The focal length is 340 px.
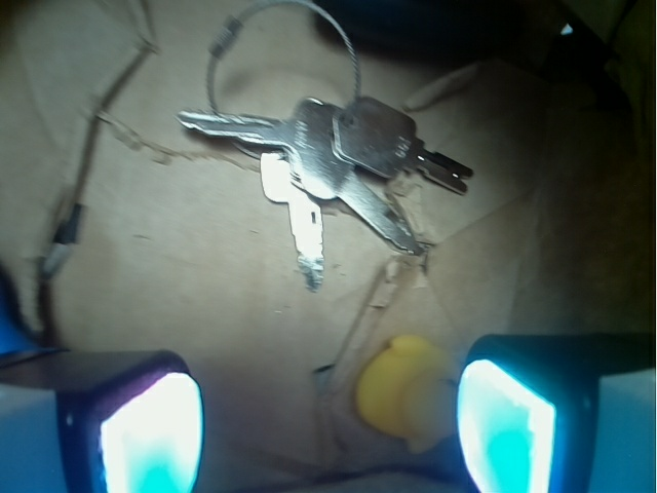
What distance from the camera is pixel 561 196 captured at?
0.411 ft

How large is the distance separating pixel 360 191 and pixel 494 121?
61 mm

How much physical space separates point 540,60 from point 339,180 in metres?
0.095

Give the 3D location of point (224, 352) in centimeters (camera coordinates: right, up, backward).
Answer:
(-3.1, -3.6, -12.0)

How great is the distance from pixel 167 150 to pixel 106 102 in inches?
1.25

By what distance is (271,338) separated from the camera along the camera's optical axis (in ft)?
0.399

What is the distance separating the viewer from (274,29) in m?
0.131

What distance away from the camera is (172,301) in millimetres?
121

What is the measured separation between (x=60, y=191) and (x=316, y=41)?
114 millimetres

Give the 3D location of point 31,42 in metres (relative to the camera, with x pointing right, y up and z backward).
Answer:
(-0.115, 0.086, -0.123)

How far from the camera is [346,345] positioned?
12.1 cm

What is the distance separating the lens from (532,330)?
4.73 inches

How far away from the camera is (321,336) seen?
12.2cm

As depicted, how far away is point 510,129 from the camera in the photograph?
0.129 m

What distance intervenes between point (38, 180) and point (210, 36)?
0.284 feet

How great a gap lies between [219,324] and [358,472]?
2.85 inches

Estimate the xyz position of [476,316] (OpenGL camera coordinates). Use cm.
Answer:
(6.0, -2.4, -12.2)

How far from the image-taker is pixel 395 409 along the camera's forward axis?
0.384 feet
